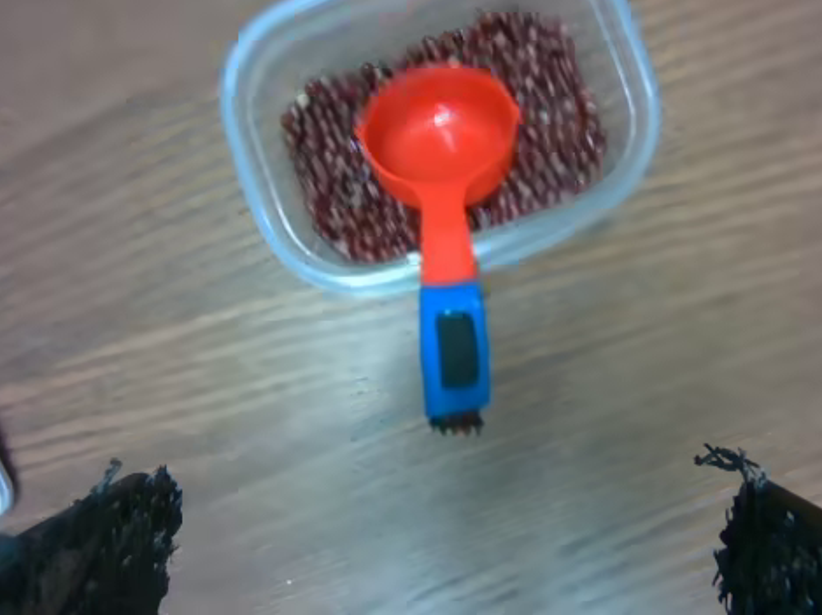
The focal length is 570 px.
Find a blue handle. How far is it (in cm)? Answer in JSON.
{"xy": [453, 314], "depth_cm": 19.7}
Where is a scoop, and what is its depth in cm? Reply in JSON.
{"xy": [437, 132], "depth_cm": 25.5}
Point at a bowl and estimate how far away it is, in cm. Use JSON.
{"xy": [340, 27], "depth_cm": 22.5}
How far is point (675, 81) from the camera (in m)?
0.287
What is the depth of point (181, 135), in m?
0.286
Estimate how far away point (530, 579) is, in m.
0.288
